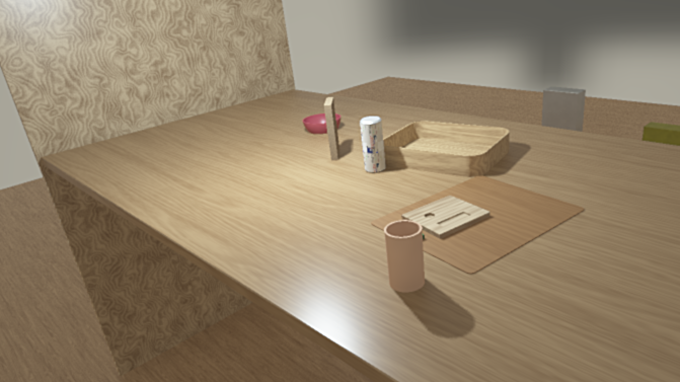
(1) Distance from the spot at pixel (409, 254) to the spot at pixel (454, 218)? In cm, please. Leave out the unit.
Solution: 25.5
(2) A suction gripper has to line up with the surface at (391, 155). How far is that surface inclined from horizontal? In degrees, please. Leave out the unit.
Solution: 90
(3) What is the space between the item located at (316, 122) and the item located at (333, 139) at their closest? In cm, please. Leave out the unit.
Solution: 16.7
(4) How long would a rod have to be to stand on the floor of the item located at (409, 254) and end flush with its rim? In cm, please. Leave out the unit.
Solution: 9.1
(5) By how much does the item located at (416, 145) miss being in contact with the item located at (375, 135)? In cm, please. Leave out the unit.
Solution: 1.0
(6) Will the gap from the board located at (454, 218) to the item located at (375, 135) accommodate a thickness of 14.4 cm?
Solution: Yes.
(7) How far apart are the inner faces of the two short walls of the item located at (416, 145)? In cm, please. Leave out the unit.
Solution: 28.8
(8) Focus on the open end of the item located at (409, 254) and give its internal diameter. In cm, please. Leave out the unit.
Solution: 5.3
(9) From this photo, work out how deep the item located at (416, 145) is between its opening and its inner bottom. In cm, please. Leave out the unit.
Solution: 5.1
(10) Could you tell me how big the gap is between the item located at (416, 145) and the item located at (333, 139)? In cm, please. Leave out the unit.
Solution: 12.2
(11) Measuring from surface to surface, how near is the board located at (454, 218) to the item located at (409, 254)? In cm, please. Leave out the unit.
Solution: 11.9
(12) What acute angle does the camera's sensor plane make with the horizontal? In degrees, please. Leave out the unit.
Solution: 67
